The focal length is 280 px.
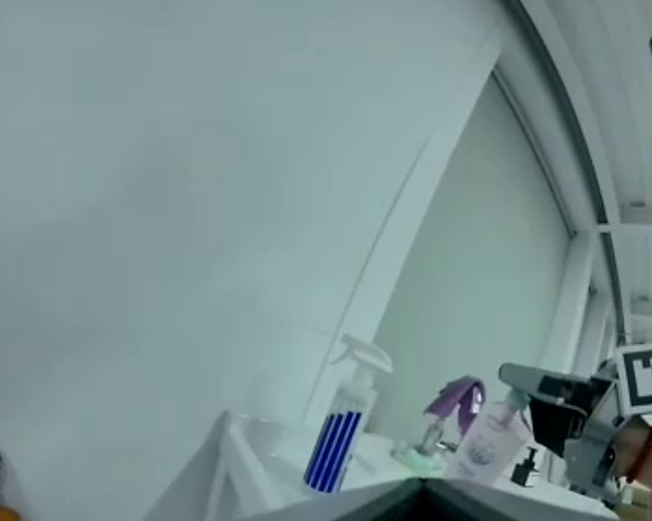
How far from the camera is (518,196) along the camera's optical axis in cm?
126.2

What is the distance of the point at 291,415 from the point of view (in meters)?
0.505

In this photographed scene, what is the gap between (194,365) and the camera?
448mm

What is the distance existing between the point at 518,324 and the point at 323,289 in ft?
4.136

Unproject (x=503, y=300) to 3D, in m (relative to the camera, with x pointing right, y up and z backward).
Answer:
(0.846, -0.160, -1.170)

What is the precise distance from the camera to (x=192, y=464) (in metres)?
0.414

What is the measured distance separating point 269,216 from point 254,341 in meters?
0.217

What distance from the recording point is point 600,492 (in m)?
0.108

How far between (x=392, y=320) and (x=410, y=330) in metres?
0.091

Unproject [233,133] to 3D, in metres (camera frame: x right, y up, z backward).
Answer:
(-0.164, 0.221, -0.510)

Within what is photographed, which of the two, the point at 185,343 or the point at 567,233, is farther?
the point at 567,233

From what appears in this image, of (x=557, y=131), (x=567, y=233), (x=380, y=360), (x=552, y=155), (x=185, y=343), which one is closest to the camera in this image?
(x=380, y=360)

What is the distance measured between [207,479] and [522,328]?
5.127 ft

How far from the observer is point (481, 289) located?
107.9cm

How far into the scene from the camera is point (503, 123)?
1222mm

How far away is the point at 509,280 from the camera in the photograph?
1.195m

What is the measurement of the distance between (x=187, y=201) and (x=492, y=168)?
3.978 ft

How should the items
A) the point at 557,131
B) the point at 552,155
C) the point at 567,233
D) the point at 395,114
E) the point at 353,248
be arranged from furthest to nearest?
the point at 567,233
the point at 552,155
the point at 557,131
the point at 395,114
the point at 353,248

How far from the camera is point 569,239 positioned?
167.7 cm

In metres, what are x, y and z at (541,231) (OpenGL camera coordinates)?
(1.246, 0.250, -1.396)

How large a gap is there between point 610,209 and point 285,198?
87.86 inches

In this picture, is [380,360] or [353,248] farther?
[353,248]

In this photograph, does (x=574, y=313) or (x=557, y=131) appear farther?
(x=574, y=313)
